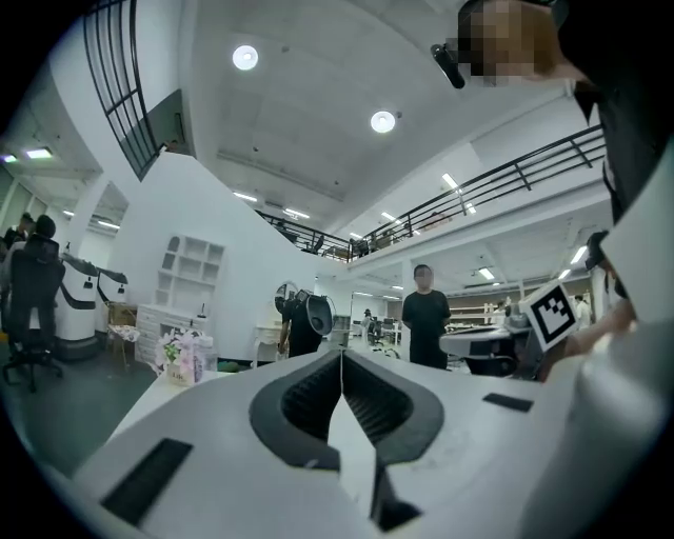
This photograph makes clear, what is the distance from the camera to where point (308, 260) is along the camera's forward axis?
10.601ft

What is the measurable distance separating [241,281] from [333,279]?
419.6cm

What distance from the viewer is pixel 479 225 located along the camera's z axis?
2.16m

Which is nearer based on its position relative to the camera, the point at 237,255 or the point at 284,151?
the point at 237,255

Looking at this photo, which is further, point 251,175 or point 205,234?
point 251,175

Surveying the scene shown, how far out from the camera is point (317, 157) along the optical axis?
492.2cm

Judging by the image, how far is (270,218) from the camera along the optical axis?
457.4 cm

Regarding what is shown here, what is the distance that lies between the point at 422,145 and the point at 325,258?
14.465 feet

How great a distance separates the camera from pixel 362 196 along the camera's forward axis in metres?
5.57

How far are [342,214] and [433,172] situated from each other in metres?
3.92

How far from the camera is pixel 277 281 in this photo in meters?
2.81

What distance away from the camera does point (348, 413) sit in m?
0.44

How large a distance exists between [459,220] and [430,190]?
3.48 m

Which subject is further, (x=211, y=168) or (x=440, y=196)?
(x=211, y=168)

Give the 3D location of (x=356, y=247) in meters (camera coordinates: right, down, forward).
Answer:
(0.581, -0.817, 5.707)

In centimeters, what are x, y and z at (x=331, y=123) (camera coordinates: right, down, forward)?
(-27.5, -436.5, 372.5)

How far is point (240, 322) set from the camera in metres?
2.33

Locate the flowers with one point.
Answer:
(182,354)
